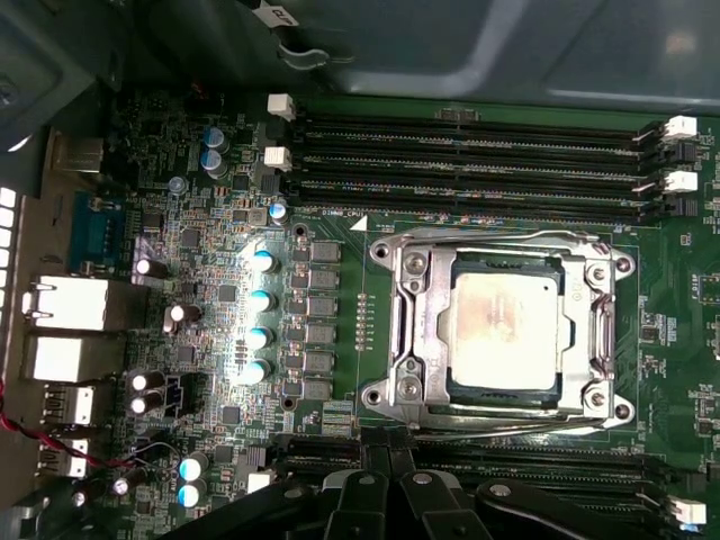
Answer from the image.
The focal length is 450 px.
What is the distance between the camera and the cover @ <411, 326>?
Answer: 16.6 cm
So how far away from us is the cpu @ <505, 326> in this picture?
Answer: 16.3 cm
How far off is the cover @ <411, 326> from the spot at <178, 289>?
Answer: 9.1 cm
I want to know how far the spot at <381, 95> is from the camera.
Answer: 18.1 cm
